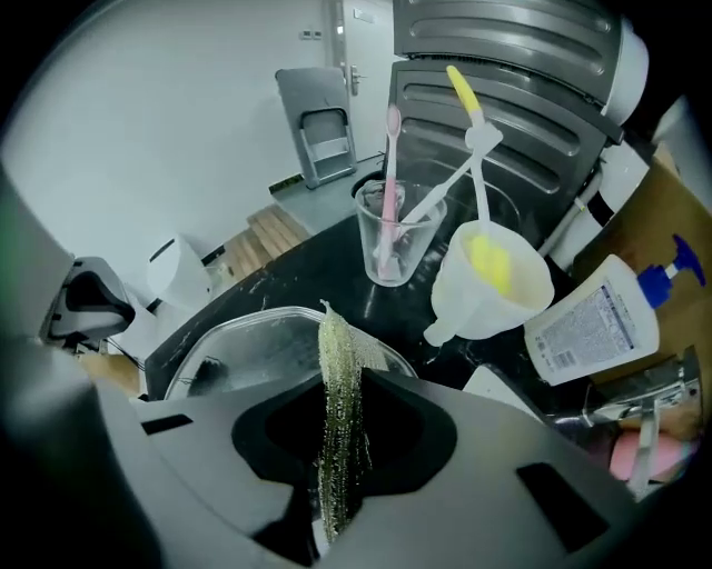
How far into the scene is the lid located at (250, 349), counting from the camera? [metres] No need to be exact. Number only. 0.16
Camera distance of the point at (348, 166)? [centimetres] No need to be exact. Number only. 165
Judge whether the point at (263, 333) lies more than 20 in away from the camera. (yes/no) no
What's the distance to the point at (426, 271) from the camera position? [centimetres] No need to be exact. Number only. 21
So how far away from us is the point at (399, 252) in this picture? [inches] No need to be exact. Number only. 7
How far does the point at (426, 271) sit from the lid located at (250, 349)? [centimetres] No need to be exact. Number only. 23
